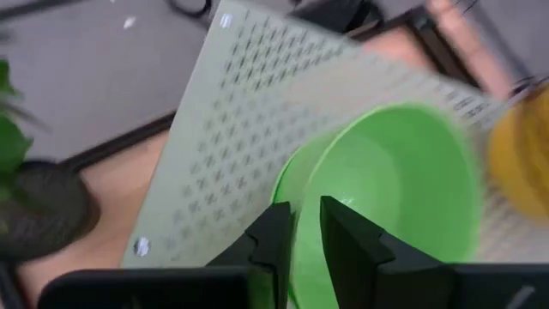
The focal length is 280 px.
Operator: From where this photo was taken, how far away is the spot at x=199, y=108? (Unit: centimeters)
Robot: 19.0 centimeters.
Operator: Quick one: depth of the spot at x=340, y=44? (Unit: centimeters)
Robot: 23.3 centimeters.
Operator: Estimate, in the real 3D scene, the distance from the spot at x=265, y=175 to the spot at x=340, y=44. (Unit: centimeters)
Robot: 13.2 centimeters.
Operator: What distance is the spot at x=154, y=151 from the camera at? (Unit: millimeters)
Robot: 454 millimeters.
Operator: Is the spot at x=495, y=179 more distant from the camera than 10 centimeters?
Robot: Yes.
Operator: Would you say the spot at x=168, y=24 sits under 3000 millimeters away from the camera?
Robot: Yes.
